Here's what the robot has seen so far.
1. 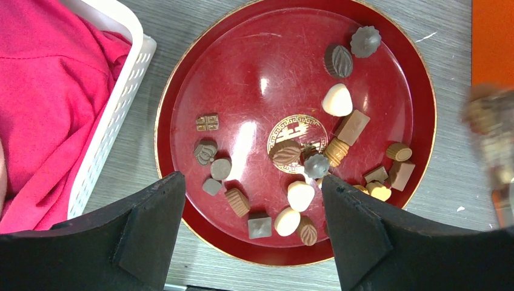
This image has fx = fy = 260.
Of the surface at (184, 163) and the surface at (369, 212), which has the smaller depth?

surface at (369, 212)

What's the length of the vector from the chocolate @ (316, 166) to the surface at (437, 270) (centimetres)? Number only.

23.2

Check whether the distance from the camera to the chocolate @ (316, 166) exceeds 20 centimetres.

yes

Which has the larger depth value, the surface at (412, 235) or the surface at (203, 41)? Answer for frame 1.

surface at (203, 41)

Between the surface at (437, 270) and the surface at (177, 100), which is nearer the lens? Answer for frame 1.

surface at (437, 270)

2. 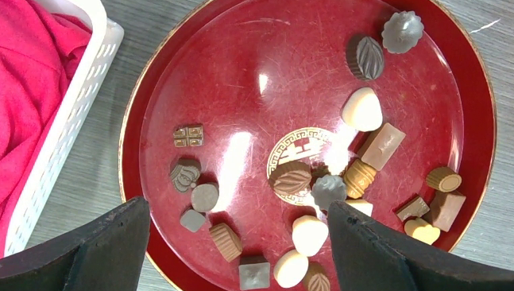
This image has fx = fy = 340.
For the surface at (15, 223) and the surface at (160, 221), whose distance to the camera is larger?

surface at (160, 221)

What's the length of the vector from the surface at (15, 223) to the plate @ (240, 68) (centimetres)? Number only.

18.4

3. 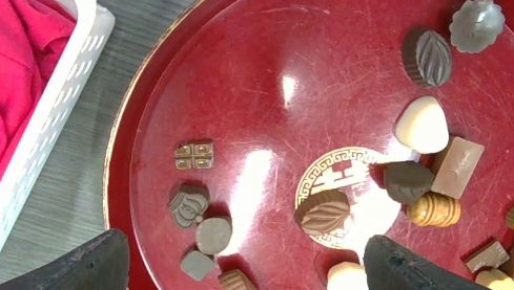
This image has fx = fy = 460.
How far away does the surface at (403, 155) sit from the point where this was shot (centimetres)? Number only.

29.1

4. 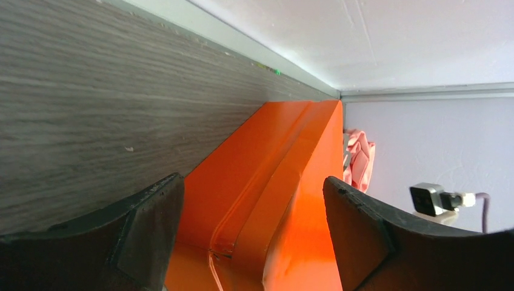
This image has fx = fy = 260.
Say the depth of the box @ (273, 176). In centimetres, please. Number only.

15.8

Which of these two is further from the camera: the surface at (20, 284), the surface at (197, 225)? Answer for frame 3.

surface at (197, 225)

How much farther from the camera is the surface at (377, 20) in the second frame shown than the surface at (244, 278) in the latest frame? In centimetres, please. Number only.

15.7

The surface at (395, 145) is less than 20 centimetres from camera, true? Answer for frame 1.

no

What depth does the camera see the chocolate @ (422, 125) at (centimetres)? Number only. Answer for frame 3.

27.4

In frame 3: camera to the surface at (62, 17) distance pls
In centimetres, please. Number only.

23.3

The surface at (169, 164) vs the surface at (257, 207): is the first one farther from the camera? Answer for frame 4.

yes

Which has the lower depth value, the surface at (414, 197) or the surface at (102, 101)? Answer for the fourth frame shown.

surface at (102, 101)

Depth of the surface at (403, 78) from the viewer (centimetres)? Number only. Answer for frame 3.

28.1

